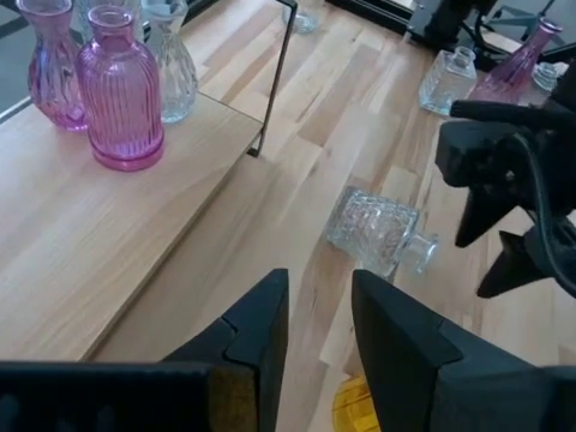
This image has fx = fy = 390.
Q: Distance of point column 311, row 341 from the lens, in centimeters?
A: 34.4 cm.
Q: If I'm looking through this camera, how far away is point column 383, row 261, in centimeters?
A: 39.7 cm.
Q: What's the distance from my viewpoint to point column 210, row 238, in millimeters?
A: 382 mm.
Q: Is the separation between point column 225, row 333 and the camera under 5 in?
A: Yep.
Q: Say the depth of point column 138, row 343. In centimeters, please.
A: 31.0 cm.
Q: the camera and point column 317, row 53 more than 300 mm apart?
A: Yep.
